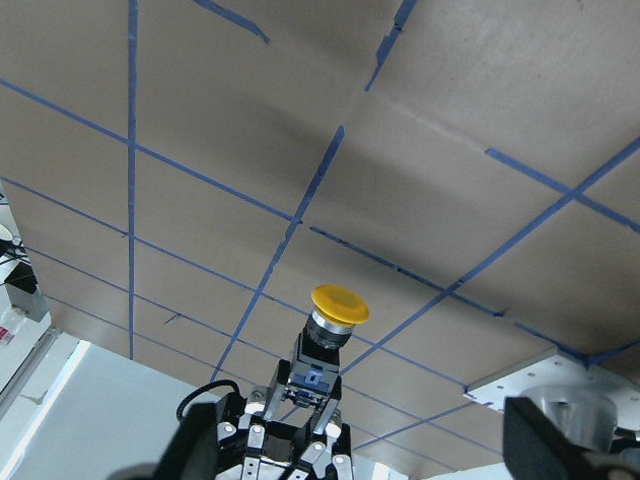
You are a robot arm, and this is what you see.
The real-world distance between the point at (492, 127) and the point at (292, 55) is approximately 205 millimeters.
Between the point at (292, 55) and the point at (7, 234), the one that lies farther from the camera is the point at (7, 234).
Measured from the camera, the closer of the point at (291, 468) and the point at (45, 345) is the point at (291, 468).
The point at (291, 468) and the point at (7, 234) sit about 929 millimeters from each other.
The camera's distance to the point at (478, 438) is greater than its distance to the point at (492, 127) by 626 millimeters.
